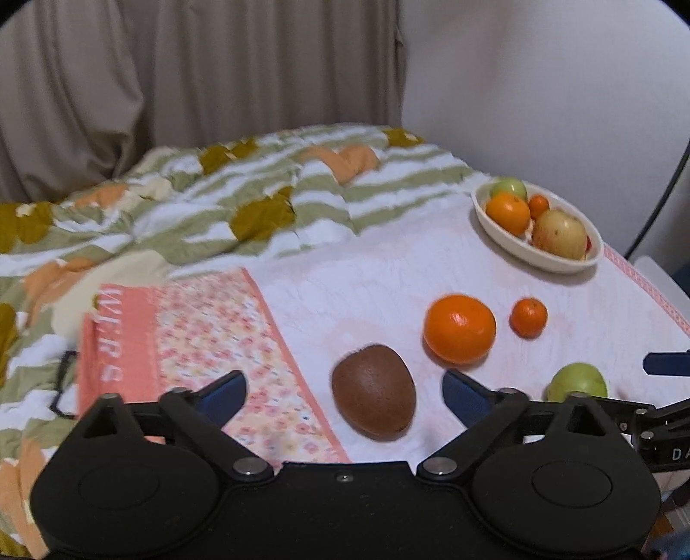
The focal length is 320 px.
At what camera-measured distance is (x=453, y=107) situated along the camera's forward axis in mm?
1049

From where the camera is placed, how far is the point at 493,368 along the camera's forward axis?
0.803 feet

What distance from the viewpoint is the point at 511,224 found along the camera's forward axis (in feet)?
1.11

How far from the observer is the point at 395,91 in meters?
1.23

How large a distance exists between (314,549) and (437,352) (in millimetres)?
211

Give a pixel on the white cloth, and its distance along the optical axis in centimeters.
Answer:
(367,276), 31.7 centimeters

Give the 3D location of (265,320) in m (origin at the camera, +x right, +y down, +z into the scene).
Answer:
(-0.070, 0.018, 0.276)

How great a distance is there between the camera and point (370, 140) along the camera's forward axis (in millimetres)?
1012

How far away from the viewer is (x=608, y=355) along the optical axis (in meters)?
0.25

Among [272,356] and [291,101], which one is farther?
[291,101]

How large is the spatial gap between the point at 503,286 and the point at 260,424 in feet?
0.88

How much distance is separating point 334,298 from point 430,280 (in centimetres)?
9.8

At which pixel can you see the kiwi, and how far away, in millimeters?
(373, 392), 194 millimeters

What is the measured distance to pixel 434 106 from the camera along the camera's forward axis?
113.0cm

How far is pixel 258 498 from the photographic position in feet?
0.17

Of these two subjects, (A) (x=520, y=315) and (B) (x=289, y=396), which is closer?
(B) (x=289, y=396)

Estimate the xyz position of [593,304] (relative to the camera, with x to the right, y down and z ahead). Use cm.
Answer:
(29.2, 0.5, 29.7)

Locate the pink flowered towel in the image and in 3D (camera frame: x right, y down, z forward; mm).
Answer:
(207, 328), at (-122, 25, 268)

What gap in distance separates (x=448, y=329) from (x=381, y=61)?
144.8 centimetres

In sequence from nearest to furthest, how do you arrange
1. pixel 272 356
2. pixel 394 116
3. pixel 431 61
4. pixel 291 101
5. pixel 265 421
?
pixel 265 421, pixel 272 356, pixel 431 61, pixel 291 101, pixel 394 116
